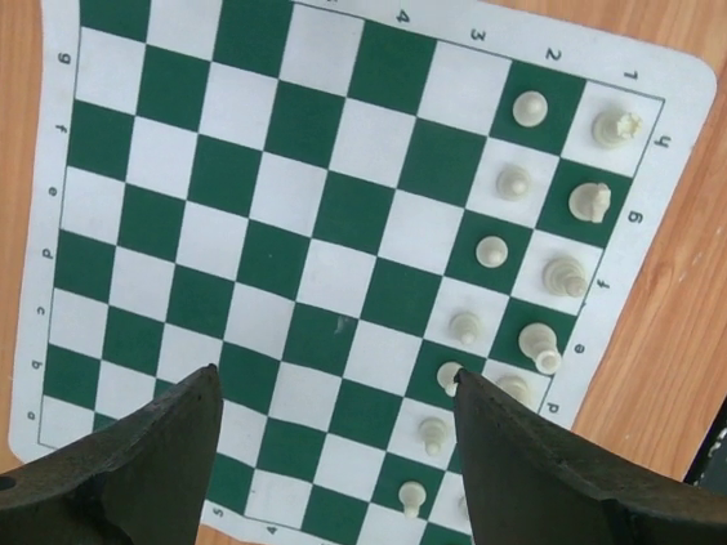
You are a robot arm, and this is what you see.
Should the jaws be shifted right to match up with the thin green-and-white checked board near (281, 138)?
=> No.
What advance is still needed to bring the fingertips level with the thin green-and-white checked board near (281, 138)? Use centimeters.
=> 17.7 cm along the approach axis.
